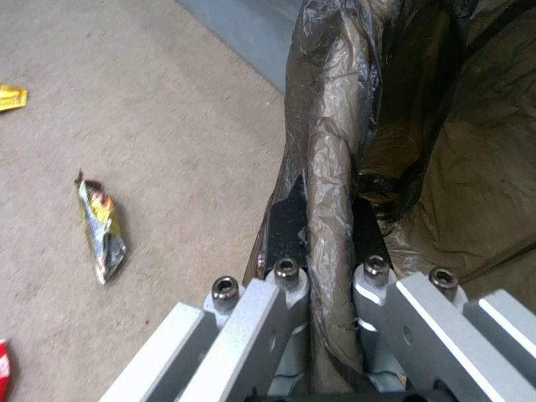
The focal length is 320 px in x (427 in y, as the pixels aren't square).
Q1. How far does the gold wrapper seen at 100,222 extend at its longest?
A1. 172 millimetres.

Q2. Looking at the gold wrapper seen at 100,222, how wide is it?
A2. 59 millimetres.

